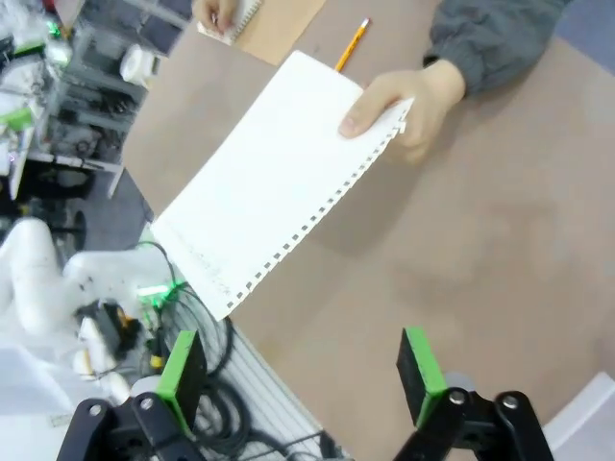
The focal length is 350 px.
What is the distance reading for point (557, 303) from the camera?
0.294 m

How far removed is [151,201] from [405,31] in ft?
1.802

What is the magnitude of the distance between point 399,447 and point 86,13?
7.570 ft

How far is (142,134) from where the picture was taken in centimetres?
68.4

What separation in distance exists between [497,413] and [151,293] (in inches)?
32.16

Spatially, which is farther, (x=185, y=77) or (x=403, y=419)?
(x=185, y=77)

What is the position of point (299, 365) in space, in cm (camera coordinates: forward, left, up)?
(46.0, 1.3, -17.5)

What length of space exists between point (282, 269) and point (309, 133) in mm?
242

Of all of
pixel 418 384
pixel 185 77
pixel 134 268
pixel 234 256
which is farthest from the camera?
pixel 134 268

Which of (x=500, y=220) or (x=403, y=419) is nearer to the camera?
(x=500, y=220)

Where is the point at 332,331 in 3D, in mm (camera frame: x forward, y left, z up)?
(435, -30, -119)

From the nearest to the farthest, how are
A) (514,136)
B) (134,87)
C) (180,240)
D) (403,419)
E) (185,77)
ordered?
1. (180,240)
2. (514,136)
3. (403,419)
4. (185,77)
5. (134,87)

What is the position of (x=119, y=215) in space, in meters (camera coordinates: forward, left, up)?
(2.305, 1.385, 0.168)

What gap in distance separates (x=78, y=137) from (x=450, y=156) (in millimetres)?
2931

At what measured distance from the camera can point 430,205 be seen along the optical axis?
37.4cm

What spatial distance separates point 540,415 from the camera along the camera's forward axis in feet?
0.952

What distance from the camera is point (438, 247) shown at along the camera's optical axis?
36.8cm

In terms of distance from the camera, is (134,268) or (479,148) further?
(134,268)

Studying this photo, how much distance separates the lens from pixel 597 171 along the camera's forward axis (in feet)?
0.894

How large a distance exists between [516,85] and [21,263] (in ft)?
2.818

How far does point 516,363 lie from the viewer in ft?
1.027

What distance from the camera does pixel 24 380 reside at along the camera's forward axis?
2.171ft

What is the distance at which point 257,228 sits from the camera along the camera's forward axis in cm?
25.1
